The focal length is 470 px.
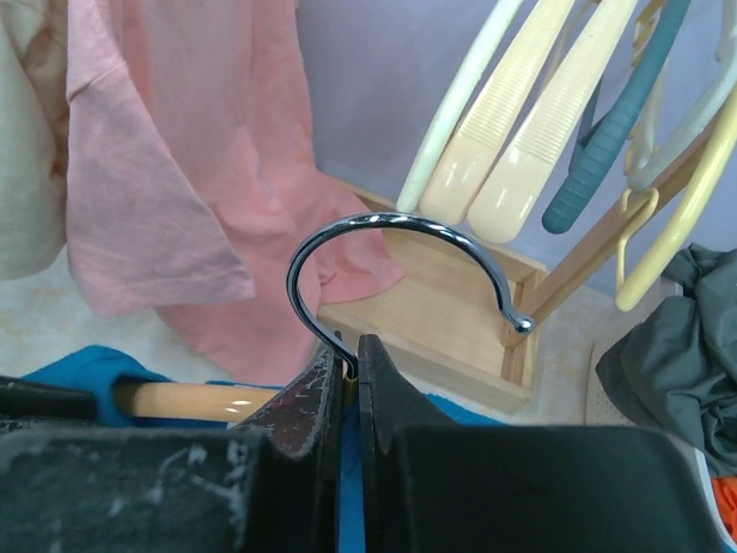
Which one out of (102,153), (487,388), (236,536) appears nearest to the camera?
(236,536)

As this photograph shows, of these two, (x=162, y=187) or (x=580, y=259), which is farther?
(x=580, y=259)

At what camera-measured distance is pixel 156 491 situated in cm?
3.1

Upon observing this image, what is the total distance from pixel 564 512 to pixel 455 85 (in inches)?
8.78

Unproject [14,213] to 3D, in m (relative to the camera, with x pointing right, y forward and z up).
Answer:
(-0.240, 0.314, 0.043)

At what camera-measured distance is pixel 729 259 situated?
53.0 cm

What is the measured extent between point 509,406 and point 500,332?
4.75 inches

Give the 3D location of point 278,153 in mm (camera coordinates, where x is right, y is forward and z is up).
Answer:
(-126, 653, 171)

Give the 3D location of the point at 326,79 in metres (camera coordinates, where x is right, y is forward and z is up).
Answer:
(-0.065, 0.712, 0.300)

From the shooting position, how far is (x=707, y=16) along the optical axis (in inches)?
19.63

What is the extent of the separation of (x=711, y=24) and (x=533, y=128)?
455 mm

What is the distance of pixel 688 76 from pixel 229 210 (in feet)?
1.840

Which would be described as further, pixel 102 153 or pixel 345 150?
pixel 345 150

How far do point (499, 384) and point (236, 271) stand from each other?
368mm

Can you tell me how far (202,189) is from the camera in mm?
524

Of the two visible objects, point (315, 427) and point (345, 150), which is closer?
point (315, 427)

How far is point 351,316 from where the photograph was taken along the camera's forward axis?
58.8 cm

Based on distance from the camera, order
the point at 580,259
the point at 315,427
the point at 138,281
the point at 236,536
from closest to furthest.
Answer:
the point at 236,536
the point at 315,427
the point at 138,281
the point at 580,259

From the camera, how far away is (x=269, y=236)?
58.0 cm

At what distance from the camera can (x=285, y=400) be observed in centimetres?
9.2

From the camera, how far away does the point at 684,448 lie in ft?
1.374

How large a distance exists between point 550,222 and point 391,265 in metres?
0.463

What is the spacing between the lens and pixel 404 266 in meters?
0.715
